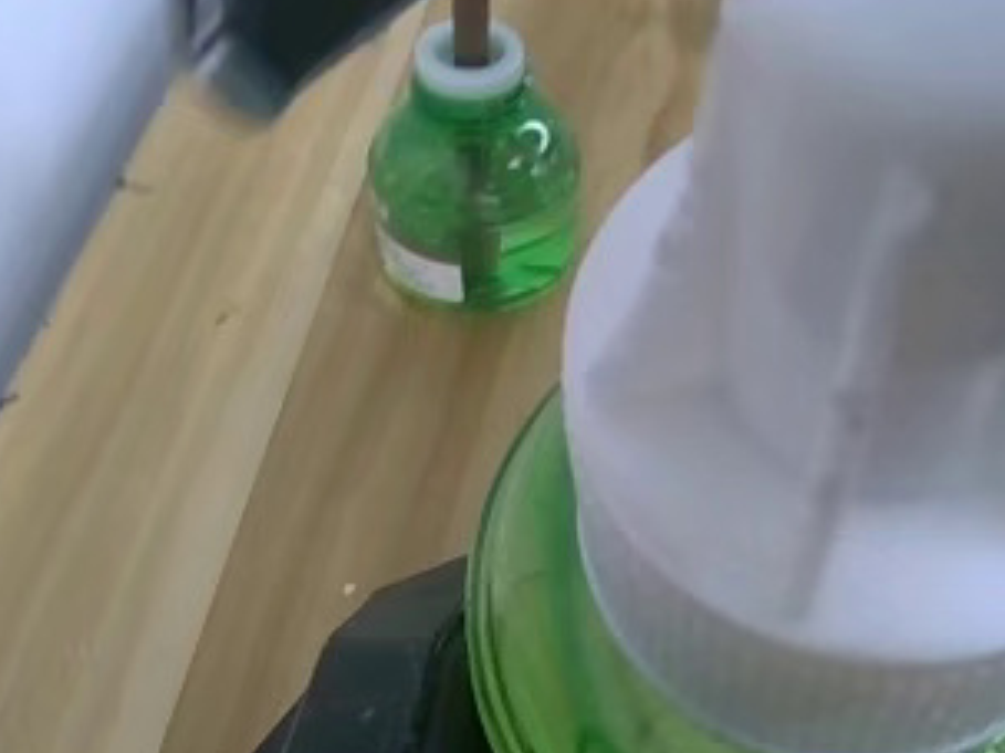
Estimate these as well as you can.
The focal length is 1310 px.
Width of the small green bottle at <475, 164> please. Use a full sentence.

From the image, the width of the small green bottle at <475, 164> is estimated at 4.2cm.

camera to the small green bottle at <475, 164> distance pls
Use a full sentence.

The distance between the lens and the small green bottle at <475, 164> is 25.1cm.

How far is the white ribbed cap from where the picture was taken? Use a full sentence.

In this image, the depth of the white ribbed cap is roughly 5.7cm.

